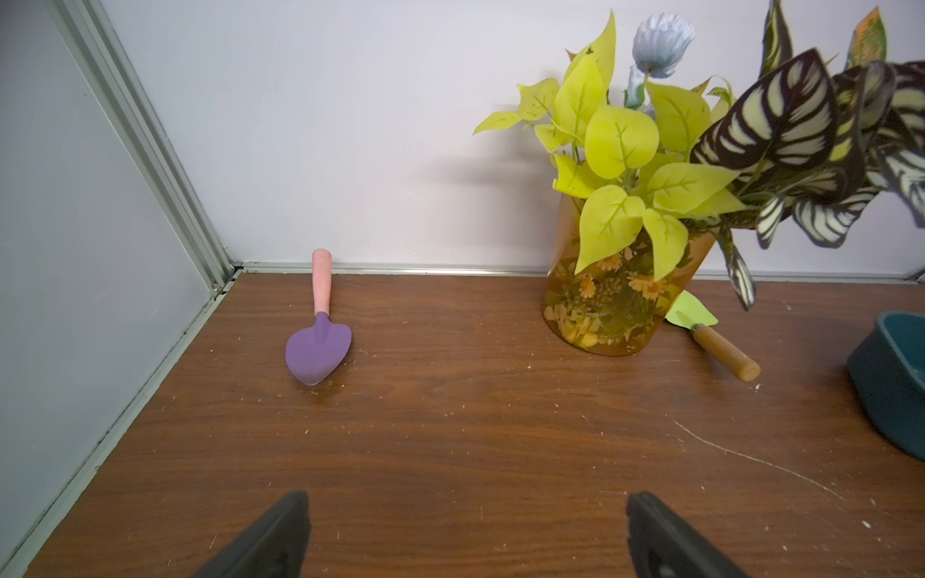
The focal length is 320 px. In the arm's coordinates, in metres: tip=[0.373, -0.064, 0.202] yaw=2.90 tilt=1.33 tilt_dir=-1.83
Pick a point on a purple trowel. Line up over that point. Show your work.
Purple trowel: pixel (317, 349)
Spot straight below the gripper: below the picture
Gap right in the picture ≈ -0.157 m
Gap up in the picture ≈ 0.220 m
Picture right, in the arm's axes = (cos(yaw), sin(yaw)) = (cos(2.90), sin(2.90)) = (-0.971, 0.239)
Picture up, in the arm's axes = (-sin(yaw), cos(yaw)) = (-0.239, -0.971)
Move = gap right × picture right + gap up × picture up = -0.157 × (-0.971, 0.239) + 0.220 × (-0.239, -0.971) = (0.100, -0.251) m
Target = tip + move = (0.373, -0.064) + (0.100, -0.251) = (0.473, -0.315) m
Distance to move = √(0.100² + (-0.251)²) = 0.270 m
Lined up to begin with (within 0.02 m)? 0.270 ≥ 0.02, so no
